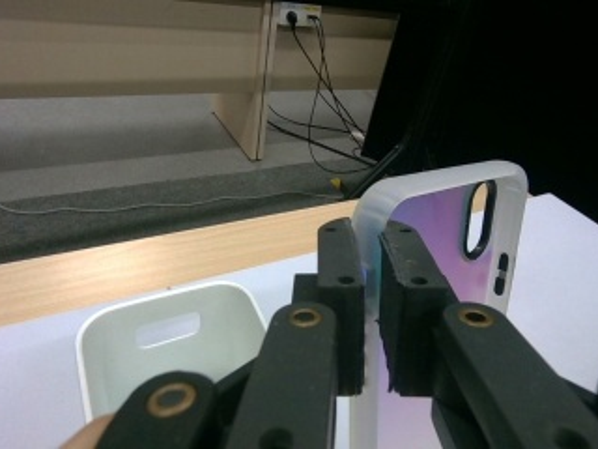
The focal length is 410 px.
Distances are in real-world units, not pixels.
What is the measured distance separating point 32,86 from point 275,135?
1016 millimetres

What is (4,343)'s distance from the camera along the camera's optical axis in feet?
1.066

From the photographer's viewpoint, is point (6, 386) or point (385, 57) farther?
point (385, 57)

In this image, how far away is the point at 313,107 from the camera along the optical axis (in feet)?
6.583

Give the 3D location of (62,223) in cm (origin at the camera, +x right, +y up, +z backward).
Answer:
(-75.1, 0.3, -134.8)

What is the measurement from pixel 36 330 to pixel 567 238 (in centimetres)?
64.3

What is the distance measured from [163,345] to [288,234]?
24.6 centimetres

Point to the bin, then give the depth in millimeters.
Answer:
(159, 345), 263 millimeters

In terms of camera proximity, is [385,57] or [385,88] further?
[385,57]

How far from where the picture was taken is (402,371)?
3.21 inches

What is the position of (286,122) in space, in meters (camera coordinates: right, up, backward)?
(-0.059, 0.536, -2.140)

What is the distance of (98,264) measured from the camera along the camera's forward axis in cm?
42.8

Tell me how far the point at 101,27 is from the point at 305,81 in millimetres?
756

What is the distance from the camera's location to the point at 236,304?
0.854 feet

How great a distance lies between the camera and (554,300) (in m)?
0.449

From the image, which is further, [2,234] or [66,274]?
[2,234]

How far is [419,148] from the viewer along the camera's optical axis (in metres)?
1.496

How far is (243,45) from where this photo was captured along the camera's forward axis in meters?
1.459

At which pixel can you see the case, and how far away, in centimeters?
(456, 225), 16.7 centimeters
